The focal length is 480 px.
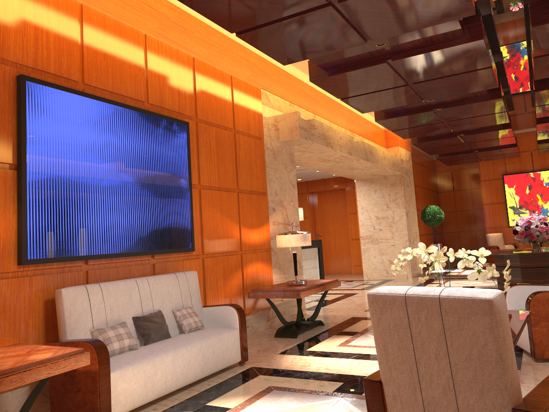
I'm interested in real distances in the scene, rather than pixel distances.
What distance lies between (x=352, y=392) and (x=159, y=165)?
282 centimetres

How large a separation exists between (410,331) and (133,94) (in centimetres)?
378

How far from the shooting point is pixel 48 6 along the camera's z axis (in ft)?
13.1

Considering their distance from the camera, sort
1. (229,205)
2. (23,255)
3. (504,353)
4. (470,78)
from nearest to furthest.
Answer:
(504,353) < (23,255) < (229,205) < (470,78)

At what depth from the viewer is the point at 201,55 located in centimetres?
588

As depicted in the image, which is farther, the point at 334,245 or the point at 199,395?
the point at 334,245

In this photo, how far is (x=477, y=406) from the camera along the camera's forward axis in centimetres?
170

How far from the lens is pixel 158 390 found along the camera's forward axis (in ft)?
11.8

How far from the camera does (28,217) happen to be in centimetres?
357

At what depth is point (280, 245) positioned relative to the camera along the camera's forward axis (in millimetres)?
6027

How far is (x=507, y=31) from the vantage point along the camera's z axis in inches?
290

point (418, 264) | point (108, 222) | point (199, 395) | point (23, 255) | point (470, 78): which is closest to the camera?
point (23, 255)

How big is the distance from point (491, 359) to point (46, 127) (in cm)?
352

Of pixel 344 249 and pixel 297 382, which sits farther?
pixel 344 249

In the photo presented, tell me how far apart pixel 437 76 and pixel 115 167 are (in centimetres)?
449

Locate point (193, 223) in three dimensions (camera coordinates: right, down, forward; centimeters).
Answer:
(-90, 41, 524)

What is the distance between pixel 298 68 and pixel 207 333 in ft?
17.8

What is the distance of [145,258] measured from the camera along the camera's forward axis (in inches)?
183

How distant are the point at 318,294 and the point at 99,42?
724cm

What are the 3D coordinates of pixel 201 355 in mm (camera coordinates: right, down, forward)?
(-624, 1436, 4052)

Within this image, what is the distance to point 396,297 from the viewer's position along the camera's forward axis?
1.90 m

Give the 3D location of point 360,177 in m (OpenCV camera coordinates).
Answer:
(2.32, -0.25, 12.87)

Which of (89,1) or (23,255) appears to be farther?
(89,1)
